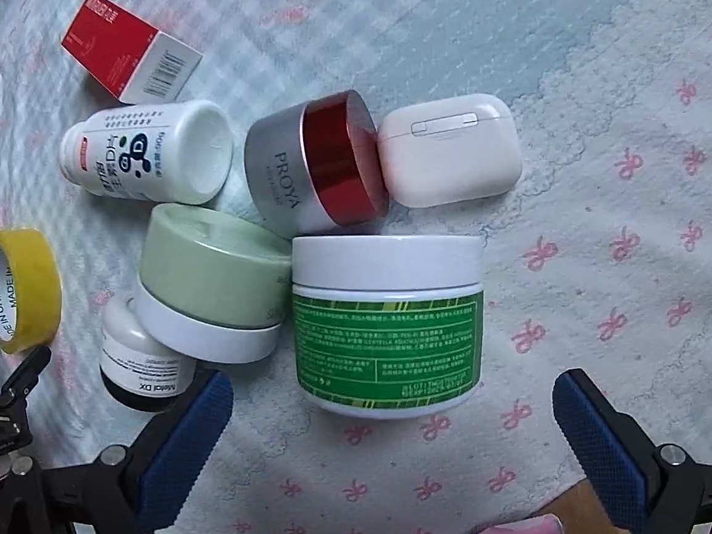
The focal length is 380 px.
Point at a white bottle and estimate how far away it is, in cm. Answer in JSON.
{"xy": [149, 161], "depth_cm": 13.3}
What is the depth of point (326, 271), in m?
0.116
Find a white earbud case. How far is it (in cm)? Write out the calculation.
Location: (448, 157)
Opposite edges: (441, 99), (458, 202)
Span in pixels = sqrt((458 - 441)^2 + (202 - 99)^2) = 104 px
Physical span ≈ 4.1 cm
Depth = focal length * physical span / span in pixels = 380 * 4.1 / 104 = 15.0 cm
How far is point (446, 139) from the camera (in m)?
0.137
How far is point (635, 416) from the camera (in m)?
0.147
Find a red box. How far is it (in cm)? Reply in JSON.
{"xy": [127, 56], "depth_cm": 14.0}
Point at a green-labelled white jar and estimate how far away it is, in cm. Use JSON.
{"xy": [387, 325], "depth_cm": 11.0}
